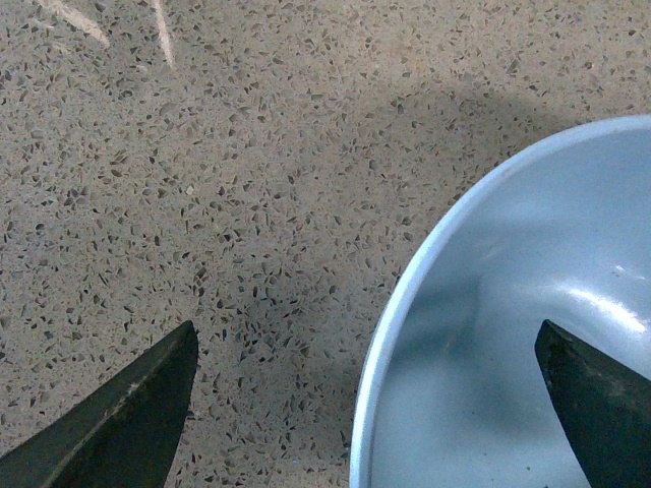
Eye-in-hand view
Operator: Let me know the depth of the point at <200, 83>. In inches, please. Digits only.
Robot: 5.2
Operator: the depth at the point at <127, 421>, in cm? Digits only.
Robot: 7.0
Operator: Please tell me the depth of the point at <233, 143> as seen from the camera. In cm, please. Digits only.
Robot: 12.8
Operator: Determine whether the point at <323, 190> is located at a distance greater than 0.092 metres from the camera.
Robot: yes
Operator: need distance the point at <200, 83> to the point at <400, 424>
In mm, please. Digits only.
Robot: 119
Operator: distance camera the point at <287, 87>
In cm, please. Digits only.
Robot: 13.4
